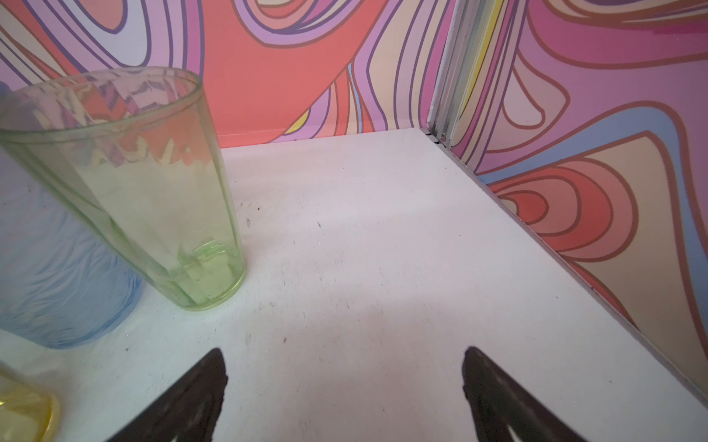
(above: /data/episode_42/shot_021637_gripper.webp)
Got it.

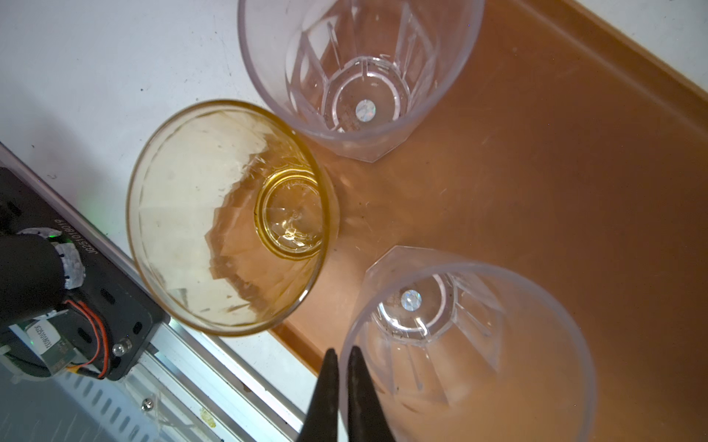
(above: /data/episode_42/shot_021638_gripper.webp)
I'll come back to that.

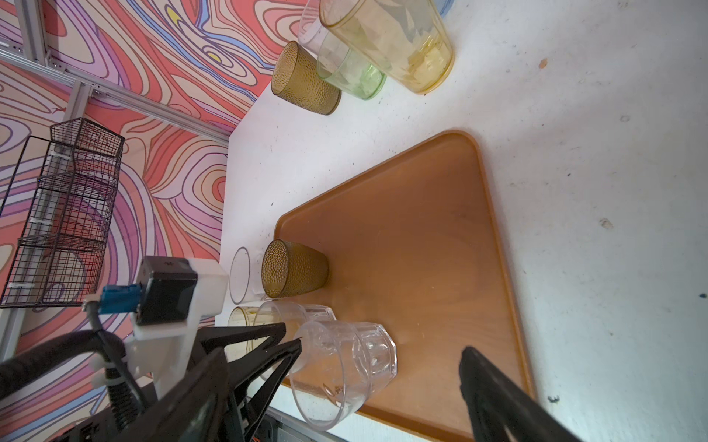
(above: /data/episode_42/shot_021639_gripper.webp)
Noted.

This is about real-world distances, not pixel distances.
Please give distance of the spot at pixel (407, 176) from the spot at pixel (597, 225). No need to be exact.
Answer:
around 0.16 m
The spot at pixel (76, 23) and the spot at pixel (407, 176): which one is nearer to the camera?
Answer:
the spot at pixel (407, 176)
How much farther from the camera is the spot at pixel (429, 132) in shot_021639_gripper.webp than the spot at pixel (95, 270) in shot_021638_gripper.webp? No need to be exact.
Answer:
0.08 m
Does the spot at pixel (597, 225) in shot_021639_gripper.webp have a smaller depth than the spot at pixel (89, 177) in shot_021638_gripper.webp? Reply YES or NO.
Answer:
YES
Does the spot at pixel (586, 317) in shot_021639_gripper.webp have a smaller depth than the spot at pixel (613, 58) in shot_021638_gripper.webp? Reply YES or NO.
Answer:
NO
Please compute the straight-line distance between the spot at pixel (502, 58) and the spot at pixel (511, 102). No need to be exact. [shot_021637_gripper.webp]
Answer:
around 0.06 m
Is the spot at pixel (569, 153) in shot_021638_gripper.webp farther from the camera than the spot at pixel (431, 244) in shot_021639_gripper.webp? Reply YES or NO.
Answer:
NO
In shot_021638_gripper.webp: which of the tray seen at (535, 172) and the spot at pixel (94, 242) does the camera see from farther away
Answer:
the spot at pixel (94, 242)
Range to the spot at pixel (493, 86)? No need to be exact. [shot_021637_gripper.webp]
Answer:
around 0.34 m
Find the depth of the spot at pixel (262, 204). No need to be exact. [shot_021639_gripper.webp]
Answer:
around 0.59 m
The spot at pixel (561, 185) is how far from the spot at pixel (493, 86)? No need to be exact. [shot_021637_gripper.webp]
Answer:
around 0.16 m
